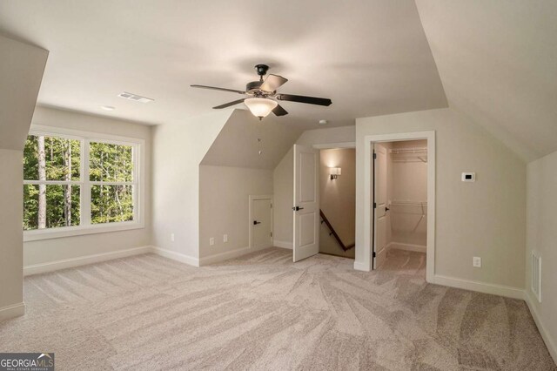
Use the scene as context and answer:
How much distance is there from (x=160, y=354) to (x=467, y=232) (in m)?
3.69

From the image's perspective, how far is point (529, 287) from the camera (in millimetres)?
3160

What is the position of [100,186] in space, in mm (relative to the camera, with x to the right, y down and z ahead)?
(-3037, 22, 4930)

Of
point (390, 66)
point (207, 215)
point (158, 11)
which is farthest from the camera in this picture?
point (207, 215)

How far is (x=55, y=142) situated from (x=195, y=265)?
285cm

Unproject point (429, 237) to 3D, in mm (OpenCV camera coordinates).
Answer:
(2045, 701, 3912)

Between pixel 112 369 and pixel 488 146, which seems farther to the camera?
pixel 488 146

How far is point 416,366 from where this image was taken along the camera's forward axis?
2113 millimetres

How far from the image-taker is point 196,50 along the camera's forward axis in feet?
7.39

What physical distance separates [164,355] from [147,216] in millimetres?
3696

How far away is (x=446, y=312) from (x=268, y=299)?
1880mm

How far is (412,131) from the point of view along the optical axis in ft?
13.2

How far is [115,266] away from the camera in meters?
4.52

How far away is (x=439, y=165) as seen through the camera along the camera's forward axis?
12.7 ft

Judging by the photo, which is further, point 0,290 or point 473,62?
point 0,290

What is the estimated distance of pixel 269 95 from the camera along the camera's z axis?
101 inches

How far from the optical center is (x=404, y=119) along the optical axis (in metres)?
4.10

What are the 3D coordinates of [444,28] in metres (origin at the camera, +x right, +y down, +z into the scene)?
(0.96, -0.91, 1.67)

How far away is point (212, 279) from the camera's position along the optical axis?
3.95 metres

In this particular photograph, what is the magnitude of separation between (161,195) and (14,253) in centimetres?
254

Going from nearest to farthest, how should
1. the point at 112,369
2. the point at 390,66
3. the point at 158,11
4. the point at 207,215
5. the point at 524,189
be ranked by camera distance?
the point at 158,11
the point at 112,369
the point at 390,66
the point at 524,189
the point at 207,215

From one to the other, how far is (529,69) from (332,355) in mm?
2212

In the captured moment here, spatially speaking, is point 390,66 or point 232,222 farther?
point 232,222
